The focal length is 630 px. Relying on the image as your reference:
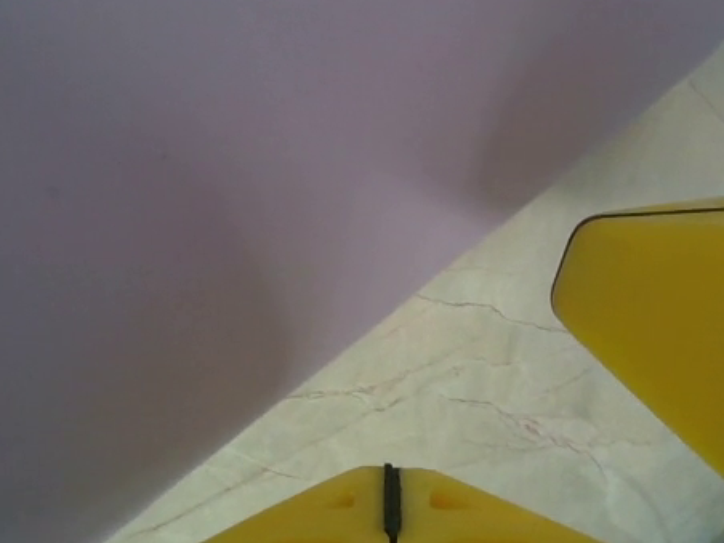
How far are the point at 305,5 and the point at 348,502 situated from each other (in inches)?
2.88

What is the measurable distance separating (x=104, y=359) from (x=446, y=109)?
0.249 ft

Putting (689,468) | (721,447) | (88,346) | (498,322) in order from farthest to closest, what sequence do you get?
1. (689,468)
2. (498,322)
3. (88,346)
4. (721,447)

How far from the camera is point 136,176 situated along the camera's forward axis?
9.0 cm

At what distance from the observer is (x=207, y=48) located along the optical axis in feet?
0.30

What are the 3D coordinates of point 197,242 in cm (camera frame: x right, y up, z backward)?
(-2.5, 0.4, -9.8)

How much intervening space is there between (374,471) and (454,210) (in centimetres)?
6.3

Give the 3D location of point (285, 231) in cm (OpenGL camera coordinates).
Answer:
(-1.3, 0.7, -10.8)

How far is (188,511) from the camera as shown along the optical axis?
113mm

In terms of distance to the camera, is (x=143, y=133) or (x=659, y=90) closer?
(x=143, y=133)

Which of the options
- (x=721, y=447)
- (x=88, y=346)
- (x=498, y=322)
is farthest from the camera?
(x=498, y=322)

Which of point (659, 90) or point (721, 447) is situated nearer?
point (721, 447)

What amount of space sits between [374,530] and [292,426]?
0.175ft

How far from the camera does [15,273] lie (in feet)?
0.28

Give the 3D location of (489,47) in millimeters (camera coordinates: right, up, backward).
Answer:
(26, 45, -125)

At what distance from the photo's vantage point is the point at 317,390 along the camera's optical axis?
0.12 m

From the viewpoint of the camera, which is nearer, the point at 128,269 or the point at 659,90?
the point at 128,269

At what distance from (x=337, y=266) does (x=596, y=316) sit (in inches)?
1.94

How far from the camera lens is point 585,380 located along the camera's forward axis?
0.19 m

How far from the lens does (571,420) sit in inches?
7.63

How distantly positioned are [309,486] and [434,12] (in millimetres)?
96

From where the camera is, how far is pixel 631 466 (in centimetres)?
23.7

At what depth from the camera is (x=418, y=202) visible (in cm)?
12.5
